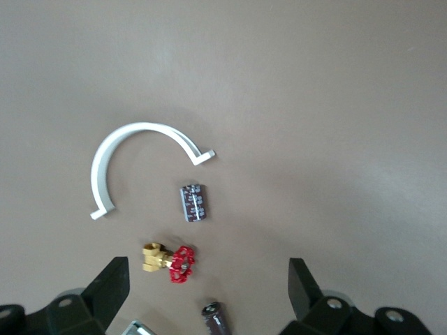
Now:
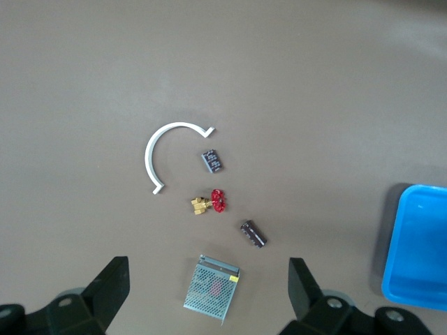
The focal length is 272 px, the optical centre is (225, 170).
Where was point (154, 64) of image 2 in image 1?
[154, 17]
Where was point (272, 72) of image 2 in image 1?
[339, 98]
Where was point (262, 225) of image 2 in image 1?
[236, 316]
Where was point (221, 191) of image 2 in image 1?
[192, 250]
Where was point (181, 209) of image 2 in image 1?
[129, 249]
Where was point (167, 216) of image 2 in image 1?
[106, 252]
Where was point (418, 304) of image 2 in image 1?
out of view
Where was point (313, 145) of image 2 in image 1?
[356, 234]
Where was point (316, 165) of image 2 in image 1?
[349, 265]
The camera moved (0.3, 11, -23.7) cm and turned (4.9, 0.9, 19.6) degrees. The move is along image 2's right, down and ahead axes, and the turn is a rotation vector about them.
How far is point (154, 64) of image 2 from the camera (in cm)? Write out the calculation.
In image 1: (154, 17)
Lens distortion: small
With the camera's turn undone = (154, 17) rotated by (-4.9, -0.9, -19.6) degrees = (110, 77)
Disparity in x = 110 - 154 = -44 px
Pixels from centre = 110 - 225 = -115 px
Depth = (focal length * move right - pixels from centre * move ahead) / disparity = (272 * 0.3 - (-115) * (-23.7)) / (-44) = (81.6 - 2725.5) / (-44) = -2643.9 / (-44) = 60.1 cm
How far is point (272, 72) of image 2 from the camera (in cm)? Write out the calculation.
In image 1: (339, 98)
Lens distortion: small
With the camera's turn undone = (339, 98) rotated by (-4.9, -0.9, -19.6) degrees = (306, 90)
Disparity in x = 306 - 272 = 34 px
Pixels from centre = 306 - 225 = 81 px
Depth = (focal length * move right - pixels from centre * move ahead) / disparity = (272 * 0.3 - 81 * (-23.7)) / 34 = (81.6 - (-1919.7)) / 34 = 2001.3 / 34 = 58.9 cm
